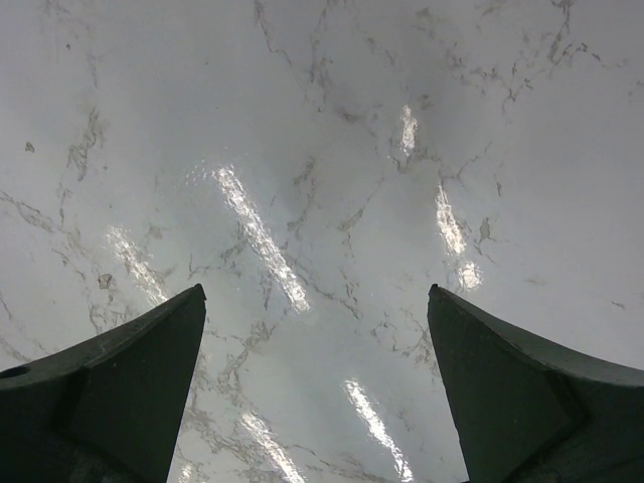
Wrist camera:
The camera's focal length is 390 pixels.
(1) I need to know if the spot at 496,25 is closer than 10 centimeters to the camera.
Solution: no
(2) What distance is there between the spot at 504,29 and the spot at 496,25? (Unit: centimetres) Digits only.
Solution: 0.4
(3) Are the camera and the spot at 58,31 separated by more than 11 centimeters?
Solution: yes
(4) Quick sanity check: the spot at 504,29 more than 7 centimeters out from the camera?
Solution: yes
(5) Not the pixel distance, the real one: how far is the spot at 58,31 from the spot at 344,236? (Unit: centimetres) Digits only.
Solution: 16.6
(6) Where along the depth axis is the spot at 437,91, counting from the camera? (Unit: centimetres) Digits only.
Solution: 17.4
